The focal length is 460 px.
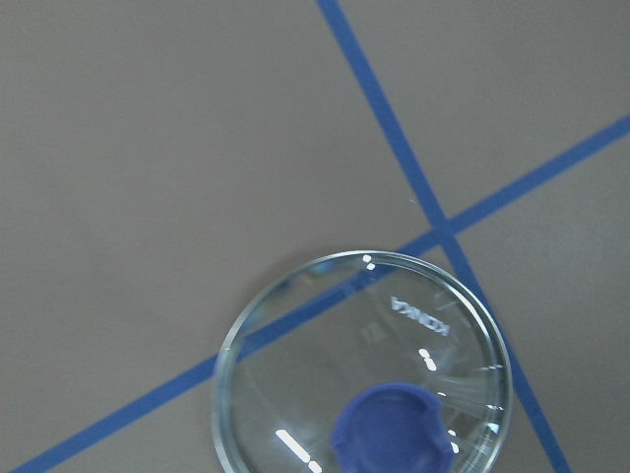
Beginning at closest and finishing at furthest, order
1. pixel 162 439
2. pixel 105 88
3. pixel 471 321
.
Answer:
1. pixel 105 88
2. pixel 162 439
3. pixel 471 321

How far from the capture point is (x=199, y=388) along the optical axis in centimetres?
26.3

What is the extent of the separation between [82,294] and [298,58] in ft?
0.574

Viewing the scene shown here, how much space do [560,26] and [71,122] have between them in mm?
282

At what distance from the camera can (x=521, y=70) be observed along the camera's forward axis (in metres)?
0.268

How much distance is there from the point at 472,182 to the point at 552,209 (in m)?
0.054

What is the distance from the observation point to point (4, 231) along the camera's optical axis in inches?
9.47

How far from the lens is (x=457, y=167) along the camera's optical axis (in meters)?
0.268

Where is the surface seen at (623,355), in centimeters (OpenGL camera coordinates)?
(19.8, -7.5, -29.2)

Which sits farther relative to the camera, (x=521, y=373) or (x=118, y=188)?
(x=521, y=373)

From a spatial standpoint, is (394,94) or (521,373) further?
(521,373)

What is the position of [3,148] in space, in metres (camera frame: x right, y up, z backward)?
(-0.162, 0.047, -0.237)

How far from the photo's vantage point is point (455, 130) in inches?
10.48

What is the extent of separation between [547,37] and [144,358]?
29.8 cm

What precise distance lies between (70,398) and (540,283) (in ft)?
0.930

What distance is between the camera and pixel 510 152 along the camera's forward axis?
0.272m

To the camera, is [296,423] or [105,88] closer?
[105,88]

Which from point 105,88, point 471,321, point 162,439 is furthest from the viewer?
point 471,321

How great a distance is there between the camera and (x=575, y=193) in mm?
279

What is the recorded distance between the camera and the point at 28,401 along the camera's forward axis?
0.823 feet

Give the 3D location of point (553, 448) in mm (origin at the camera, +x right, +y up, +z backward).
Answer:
(154, -136, -293)

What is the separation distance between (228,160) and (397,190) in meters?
0.097

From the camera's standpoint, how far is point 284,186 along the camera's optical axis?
0.257 meters
